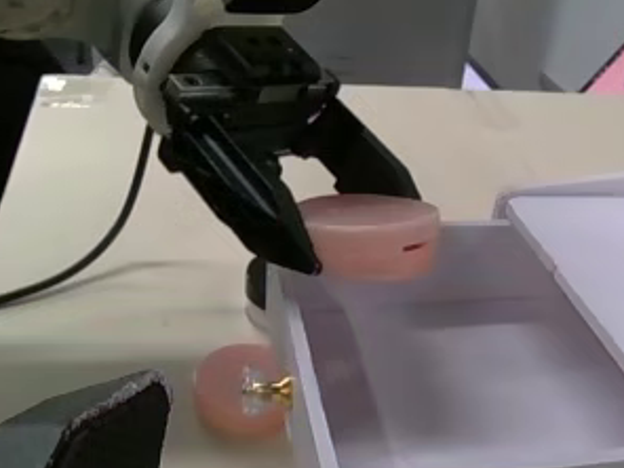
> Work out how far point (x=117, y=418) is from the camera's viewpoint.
8.1 centimetres
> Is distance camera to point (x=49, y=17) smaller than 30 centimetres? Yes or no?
no
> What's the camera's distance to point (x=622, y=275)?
30.0 centimetres
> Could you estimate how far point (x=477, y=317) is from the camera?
34.9 centimetres
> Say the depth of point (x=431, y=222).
28.9 centimetres
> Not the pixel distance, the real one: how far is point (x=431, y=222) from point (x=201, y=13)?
11.1 centimetres
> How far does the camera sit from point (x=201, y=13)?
30.8 centimetres
